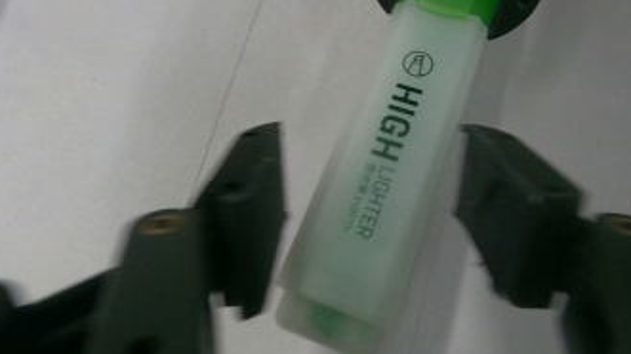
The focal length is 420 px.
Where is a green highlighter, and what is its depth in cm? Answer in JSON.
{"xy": [349, 265], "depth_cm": 8.9}
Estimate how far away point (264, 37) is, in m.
0.167
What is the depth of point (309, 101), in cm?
15.8
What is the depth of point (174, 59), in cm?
17.2
